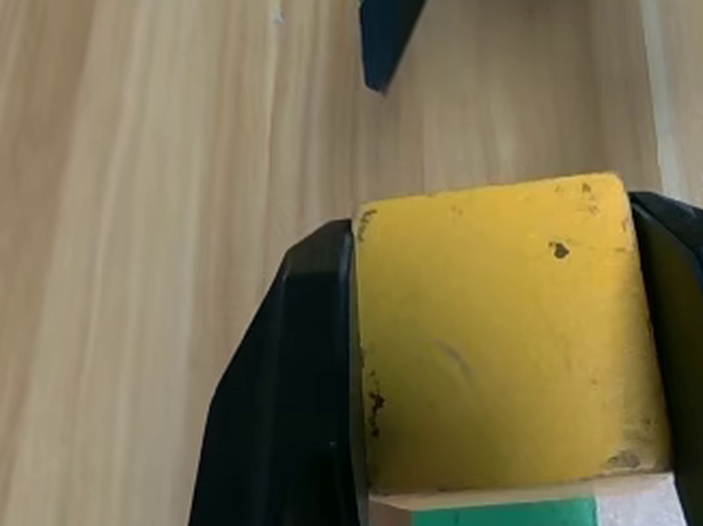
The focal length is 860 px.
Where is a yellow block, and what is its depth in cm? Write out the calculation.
Pixel: (509, 330)
Endpoints: (484, 189), (522, 488)
Apparent size = √((522 − 484)² + (488 − 189)²) = 301 px
Actual size ≈ 3.8 cm
Depth = focal length × actual size ÷ apparent size = 860 × 3.8 ÷ 301 = 10.9 cm
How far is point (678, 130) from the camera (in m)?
0.291
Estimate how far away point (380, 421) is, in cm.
10.7
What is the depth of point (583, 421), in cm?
10.2
